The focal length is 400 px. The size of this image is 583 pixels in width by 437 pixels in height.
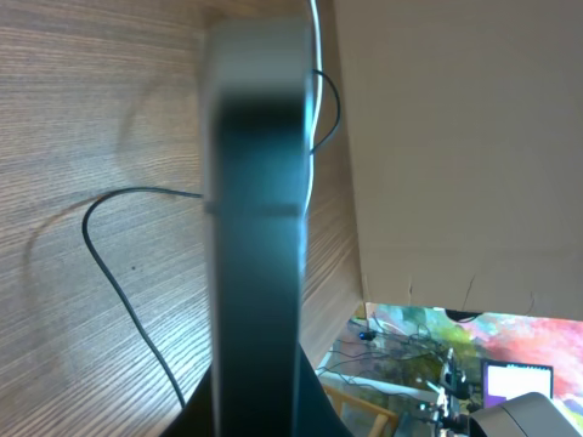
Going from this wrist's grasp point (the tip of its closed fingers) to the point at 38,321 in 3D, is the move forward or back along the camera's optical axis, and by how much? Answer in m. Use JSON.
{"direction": "forward", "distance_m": 0.193}

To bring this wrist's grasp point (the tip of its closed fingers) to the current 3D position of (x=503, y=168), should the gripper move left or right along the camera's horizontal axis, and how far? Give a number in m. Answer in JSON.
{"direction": "right", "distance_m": 0.389}

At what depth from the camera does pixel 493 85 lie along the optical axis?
0.70 metres

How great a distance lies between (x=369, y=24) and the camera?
766mm

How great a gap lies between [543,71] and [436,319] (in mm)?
1935

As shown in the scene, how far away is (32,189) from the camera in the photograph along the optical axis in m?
0.28

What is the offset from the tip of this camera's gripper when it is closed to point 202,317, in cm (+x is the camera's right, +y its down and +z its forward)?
(-9.7, 8.2, 35.8)

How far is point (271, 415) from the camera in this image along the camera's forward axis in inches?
2.44

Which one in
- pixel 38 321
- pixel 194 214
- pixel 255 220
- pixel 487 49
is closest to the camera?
pixel 255 220

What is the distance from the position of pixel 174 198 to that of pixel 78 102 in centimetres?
13.4

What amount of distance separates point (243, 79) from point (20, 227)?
11.86 inches

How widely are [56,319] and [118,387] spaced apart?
0.10 m

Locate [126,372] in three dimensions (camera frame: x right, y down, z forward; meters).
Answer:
(-0.156, 0.146, 0.360)

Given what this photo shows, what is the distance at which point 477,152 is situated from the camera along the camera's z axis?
74.7cm

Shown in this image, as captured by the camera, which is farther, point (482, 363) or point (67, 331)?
point (482, 363)

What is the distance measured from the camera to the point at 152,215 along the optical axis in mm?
386

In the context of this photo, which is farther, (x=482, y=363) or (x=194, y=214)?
(x=482, y=363)

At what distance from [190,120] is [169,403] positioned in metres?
0.41

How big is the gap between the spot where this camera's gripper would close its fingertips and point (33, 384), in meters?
0.28

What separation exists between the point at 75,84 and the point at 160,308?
0.23m

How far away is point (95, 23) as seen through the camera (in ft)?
1.08

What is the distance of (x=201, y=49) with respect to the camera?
0.44 meters

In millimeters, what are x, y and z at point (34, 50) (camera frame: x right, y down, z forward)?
(-197, -129, 285)

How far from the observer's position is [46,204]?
0.29 m

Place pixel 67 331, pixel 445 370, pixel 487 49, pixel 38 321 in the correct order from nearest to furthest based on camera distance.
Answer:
1. pixel 38 321
2. pixel 67 331
3. pixel 487 49
4. pixel 445 370

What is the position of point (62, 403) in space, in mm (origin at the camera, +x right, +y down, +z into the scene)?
(-186, 151, 304)

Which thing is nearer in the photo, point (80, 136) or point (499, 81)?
point (80, 136)
